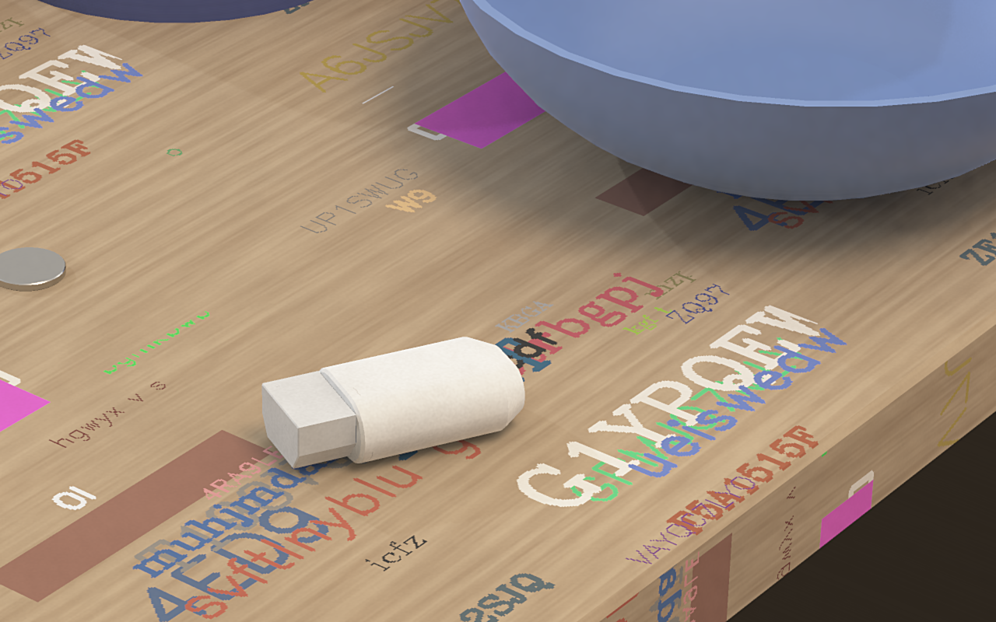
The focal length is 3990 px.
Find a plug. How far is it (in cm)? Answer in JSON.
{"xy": [393, 403], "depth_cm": 87.0}
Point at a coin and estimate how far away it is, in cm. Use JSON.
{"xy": [30, 269], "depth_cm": 94.3}
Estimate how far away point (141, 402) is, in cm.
89.6
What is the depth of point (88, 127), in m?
1.012
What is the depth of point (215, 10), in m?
1.065
